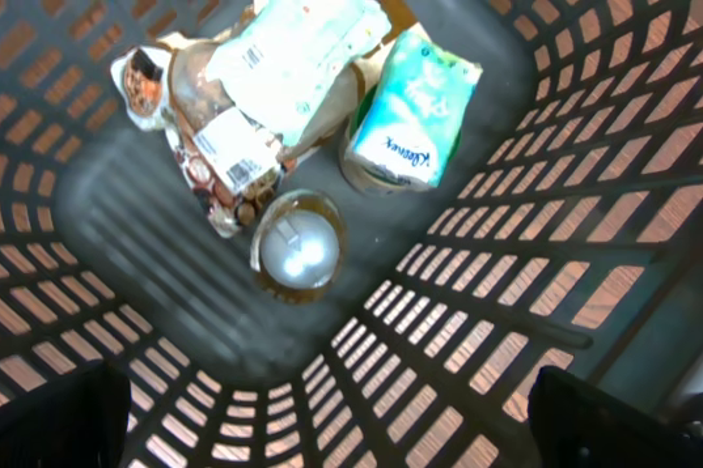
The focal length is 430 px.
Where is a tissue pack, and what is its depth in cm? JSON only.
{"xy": [409, 109], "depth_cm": 22.5}
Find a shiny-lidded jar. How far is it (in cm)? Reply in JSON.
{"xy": [295, 246], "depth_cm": 16.4}
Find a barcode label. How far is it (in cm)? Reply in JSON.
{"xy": [237, 147], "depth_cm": 29.1}
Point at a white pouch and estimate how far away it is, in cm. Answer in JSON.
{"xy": [296, 50], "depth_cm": 28.2}
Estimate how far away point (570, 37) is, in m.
0.296
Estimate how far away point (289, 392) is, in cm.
29.4
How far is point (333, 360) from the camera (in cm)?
28.7
